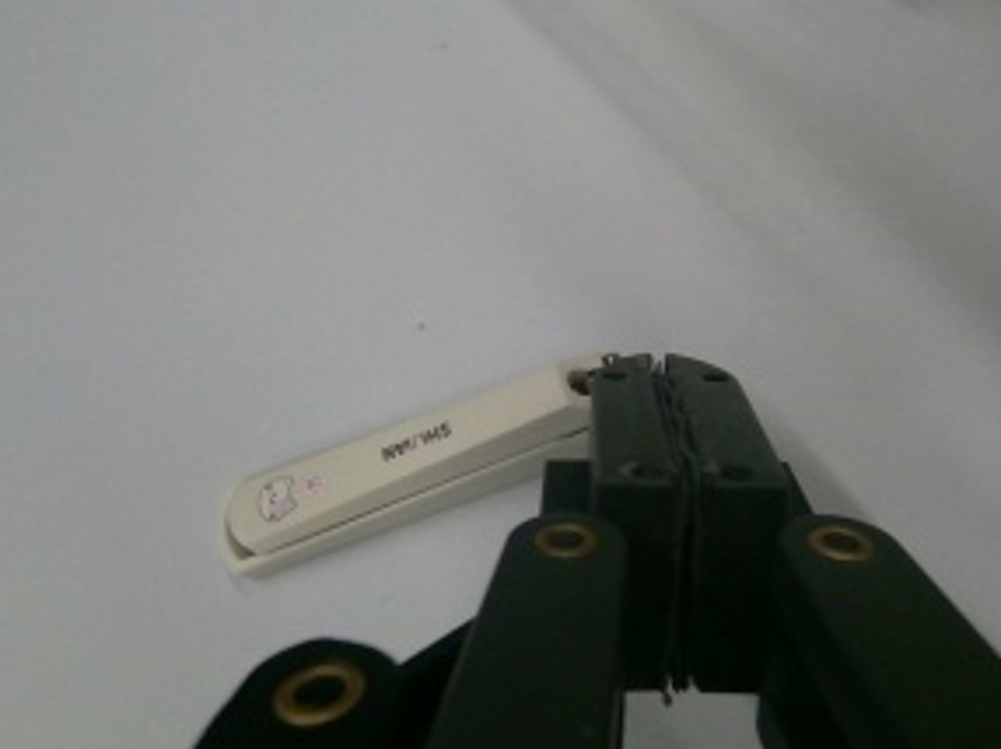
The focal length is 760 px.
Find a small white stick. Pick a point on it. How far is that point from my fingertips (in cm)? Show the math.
Where the fingertips would meet: at (640, 404), depth ≈ 11.2 cm
Small white stick: at (404, 467), depth ≈ 12.7 cm
Ahead = object depth - fingertip depth = 12.7 - 11.2 = 1.5 cm
Right of the fingertips ≈ -3.8 cm
Down from the fingertips ≈ 1.1 cm
Distance = sqrt(ahead^2 + right^2 + down^2) = sqrt(1.5^2 + (-3.8)^2 + 1.1^2) = 4.2 cm
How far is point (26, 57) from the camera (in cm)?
19.0
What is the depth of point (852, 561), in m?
0.07
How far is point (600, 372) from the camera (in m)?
0.10
